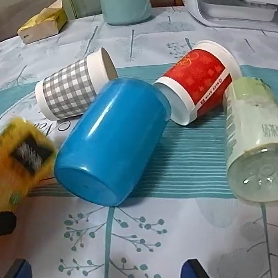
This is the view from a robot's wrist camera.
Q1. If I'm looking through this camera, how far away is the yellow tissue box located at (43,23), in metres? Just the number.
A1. 0.54

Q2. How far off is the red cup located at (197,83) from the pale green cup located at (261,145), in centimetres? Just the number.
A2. 10

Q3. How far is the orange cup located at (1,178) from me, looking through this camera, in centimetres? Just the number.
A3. 17

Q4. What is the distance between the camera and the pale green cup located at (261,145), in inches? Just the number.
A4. 6

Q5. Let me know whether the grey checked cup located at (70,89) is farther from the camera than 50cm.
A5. No.

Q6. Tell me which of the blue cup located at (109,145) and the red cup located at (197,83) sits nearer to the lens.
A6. blue cup

